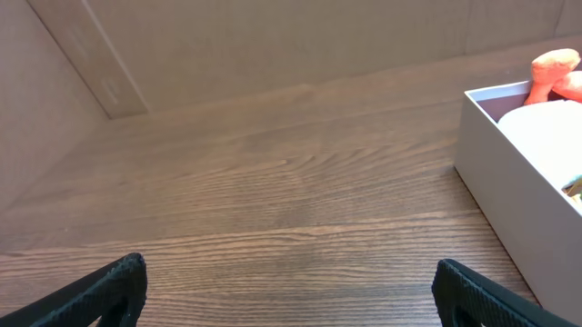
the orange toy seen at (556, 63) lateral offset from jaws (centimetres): 21.5 to the right
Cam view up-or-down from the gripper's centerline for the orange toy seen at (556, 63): up
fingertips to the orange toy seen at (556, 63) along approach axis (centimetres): 17.9
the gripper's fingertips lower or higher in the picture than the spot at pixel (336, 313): higher
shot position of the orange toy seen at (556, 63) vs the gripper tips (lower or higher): higher
